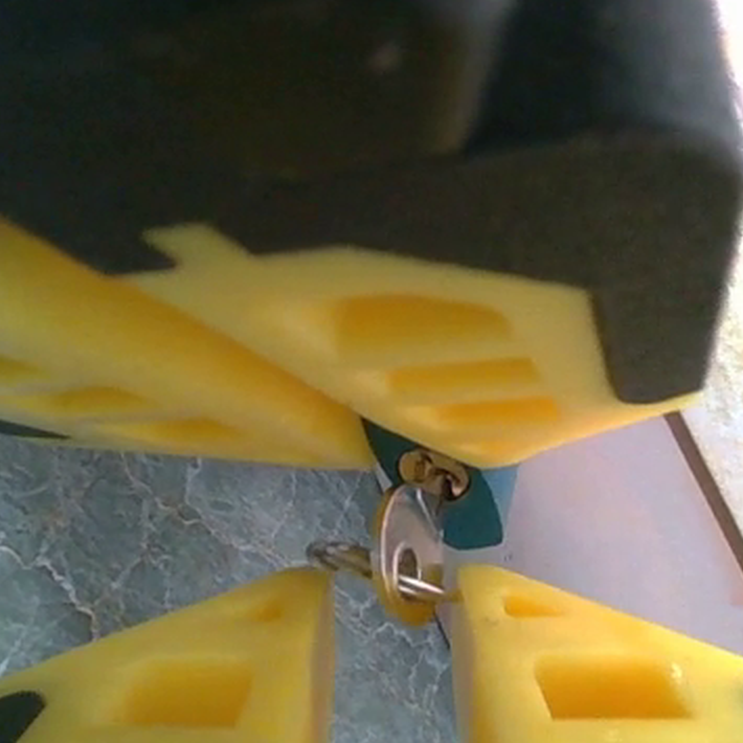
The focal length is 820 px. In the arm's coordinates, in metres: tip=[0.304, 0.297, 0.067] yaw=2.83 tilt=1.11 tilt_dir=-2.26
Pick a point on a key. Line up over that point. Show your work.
Key: pixel (407, 551)
Spot straight below the gripper: (397, 604)
Gap right in the picture ≈ -0.005 m
Gap up in the picture ≈ 0.004 m
Picture right, in the arm's axes = (cos(yaw), sin(yaw)) = (cos(2.83), sin(2.83)) = (-0.952, 0.307)
Picture up, in the arm's axes = (-sin(yaw), cos(yaw)) = (-0.307, -0.952)
Move = gap right × picture right + gap up × picture up = -0.005 × (-0.952, 0.307) + 0.004 × (-0.307, -0.952) = (0.004, -0.005) m
Goal = tip + move = (0.304, 0.297) + (0.004, -0.005) = (0.308, 0.292) m
Length of the move = √(0.004² + (-0.005)²) = 0.006 m
Lined up to begin with (within 0.02 m)? 0.006 < 0.02, so yes
